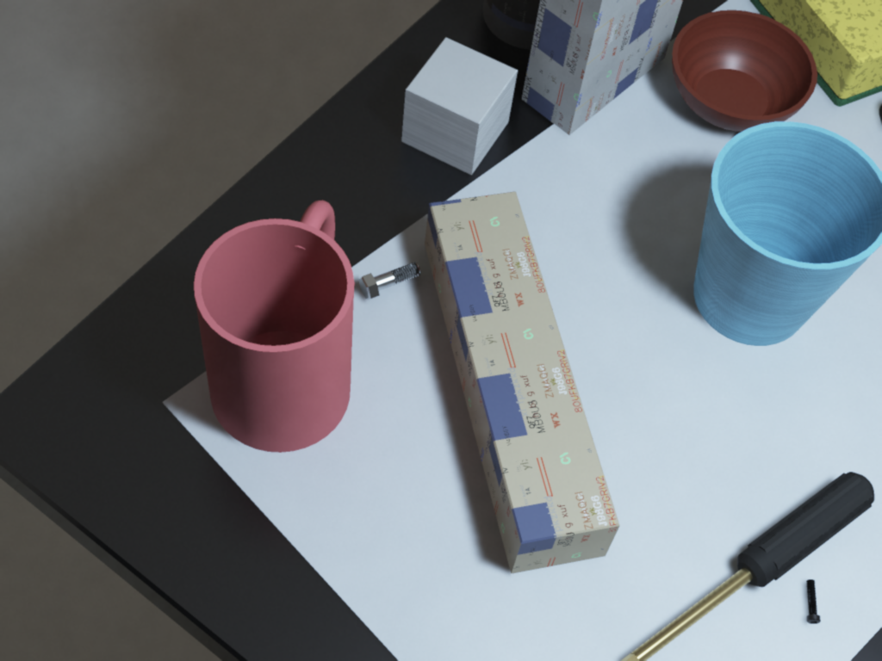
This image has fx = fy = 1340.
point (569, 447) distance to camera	61.7 centimeters.
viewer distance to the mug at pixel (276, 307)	65.8 centimeters.
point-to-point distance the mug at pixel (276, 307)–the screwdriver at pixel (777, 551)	26.4 centimeters.
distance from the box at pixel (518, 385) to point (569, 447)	3.9 centimeters.
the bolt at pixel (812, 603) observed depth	62.2 centimeters.
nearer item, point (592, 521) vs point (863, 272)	Point (592, 521).
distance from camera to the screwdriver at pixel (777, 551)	61.9 centimeters.
